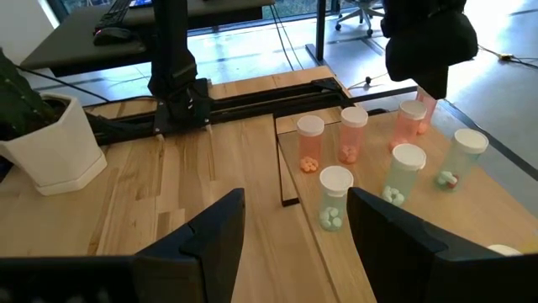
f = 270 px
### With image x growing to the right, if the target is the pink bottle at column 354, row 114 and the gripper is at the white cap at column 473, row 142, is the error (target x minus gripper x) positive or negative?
negative

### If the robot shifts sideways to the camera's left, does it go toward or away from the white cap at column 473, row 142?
away from

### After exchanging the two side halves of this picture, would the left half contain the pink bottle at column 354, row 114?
yes

